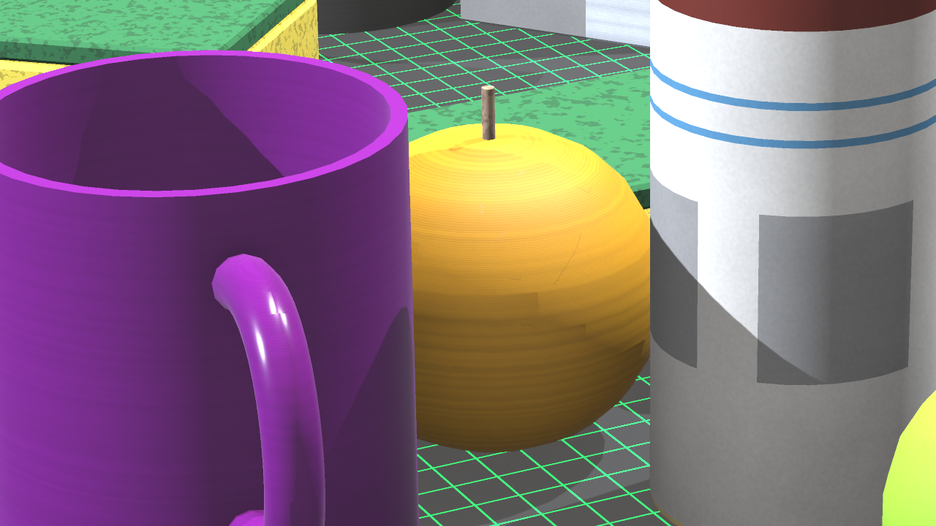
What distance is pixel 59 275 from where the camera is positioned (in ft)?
1.831

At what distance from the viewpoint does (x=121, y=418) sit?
564 mm

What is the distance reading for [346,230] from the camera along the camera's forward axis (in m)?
0.563

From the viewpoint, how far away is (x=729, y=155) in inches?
22.64

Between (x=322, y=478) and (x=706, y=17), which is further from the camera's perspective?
(x=706, y=17)

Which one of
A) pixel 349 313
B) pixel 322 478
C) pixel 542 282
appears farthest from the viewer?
pixel 542 282

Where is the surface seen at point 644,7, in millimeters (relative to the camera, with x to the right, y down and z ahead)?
(47, -68, 882)

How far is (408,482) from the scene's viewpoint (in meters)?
0.598

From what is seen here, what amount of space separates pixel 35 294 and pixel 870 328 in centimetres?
14.5

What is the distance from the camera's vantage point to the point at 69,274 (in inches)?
21.93

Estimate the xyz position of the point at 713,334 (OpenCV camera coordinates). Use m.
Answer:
(0.043, 0.013, 0.589)

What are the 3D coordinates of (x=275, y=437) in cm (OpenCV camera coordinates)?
(-3.1, 2.8, 52.9)

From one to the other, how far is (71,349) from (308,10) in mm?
286

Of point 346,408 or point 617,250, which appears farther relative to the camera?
point 617,250

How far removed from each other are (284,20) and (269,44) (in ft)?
0.048

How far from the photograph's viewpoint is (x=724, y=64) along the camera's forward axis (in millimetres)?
570

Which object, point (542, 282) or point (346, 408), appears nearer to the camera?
point (346, 408)

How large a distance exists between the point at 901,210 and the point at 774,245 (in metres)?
0.023

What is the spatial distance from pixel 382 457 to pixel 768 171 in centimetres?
8.4

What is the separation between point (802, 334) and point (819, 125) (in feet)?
0.127

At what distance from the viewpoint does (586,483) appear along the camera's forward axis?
0.637 meters

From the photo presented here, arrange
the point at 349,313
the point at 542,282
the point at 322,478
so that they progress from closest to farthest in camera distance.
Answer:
the point at 322,478
the point at 349,313
the point at 542,282

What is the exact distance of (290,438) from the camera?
528mm
